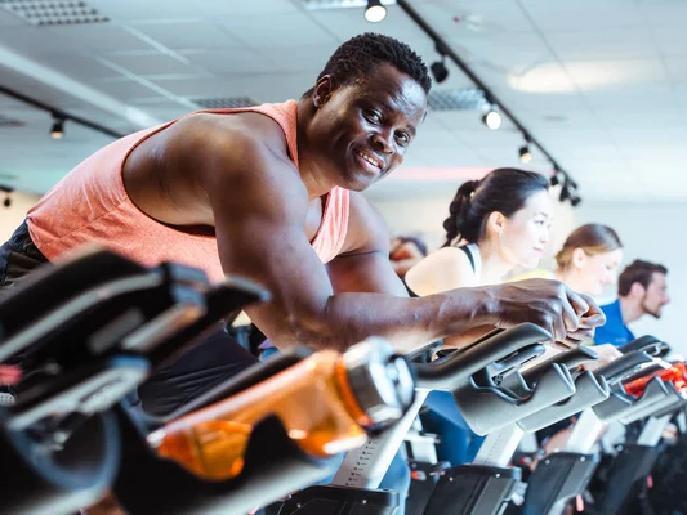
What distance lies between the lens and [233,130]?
1.41 meters

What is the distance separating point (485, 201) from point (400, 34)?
267 centimetres

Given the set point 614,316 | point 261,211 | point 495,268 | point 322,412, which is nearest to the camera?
point 322,412

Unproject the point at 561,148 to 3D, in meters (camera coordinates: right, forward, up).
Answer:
(1.85, 8.60, 0.92)

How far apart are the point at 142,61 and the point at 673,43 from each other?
132 inches

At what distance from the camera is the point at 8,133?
9.02m

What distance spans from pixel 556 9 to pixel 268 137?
413 centimetres

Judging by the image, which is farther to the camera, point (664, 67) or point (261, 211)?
point (664, 67)

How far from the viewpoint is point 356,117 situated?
1636mm

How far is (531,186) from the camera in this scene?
3.52 meters

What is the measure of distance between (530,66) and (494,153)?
9.11ft

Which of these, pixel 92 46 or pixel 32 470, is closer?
pixel 32 470

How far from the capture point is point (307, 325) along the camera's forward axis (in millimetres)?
1215

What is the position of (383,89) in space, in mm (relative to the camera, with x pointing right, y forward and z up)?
(65, 1649, 273)

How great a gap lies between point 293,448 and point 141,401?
3.70 ft

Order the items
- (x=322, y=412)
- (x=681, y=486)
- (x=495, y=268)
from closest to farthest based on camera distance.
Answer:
(x=322, y=412) → (x=495, y=268) → (x=681, y=486)

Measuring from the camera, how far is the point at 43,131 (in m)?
8.91

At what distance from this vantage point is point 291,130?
1663mm

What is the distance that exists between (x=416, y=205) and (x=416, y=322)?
33.6 feet

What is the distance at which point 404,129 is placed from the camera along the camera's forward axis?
1.67 m

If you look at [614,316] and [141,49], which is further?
[141,49]

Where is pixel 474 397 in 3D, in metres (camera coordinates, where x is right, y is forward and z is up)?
(0.18, 1.41, -0.19)

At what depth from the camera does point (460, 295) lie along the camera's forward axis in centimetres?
131
